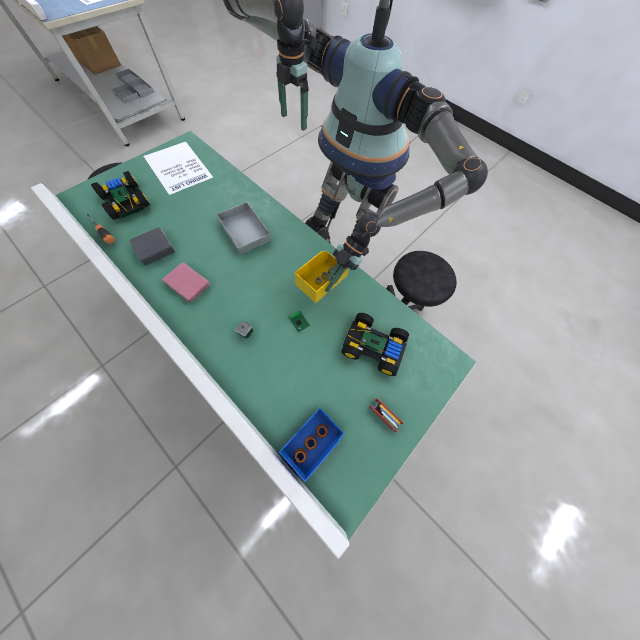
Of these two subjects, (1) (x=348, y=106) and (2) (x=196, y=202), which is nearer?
(1) (x=348, y=106)

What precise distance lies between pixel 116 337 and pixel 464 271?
2.584 meters

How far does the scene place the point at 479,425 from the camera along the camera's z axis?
155.2cm

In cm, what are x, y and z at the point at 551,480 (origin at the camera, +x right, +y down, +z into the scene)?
(135.5, 93.9, 145.5)

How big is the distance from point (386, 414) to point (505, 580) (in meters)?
1.373

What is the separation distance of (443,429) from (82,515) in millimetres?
2026

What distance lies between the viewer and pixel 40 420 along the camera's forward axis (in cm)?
143.4

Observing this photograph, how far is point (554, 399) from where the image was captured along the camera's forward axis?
1639 millimetres

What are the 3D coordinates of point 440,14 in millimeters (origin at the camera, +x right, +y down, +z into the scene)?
(1140, -2889, 2350)

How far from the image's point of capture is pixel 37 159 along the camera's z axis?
2.225m

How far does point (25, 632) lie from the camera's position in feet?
3.642

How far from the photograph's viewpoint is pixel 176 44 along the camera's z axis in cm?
310.7

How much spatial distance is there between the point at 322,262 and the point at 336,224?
1.368 m

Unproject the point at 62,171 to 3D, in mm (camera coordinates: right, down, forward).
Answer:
(-2264, -1306, 2185)

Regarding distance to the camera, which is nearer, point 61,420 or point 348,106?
point 348,106

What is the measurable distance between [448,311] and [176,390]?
6.353ft

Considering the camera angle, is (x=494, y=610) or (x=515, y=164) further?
(x=515, y=164)

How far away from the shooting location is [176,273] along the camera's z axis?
0.915 m

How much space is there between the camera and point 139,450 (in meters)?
1.403

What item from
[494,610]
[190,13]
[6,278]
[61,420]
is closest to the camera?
[494,610]

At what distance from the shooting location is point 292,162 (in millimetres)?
2387

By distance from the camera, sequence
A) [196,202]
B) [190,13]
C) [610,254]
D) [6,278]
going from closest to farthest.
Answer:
[196,202], [6,278], [610,254], [190,13]

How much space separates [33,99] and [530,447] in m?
5.299
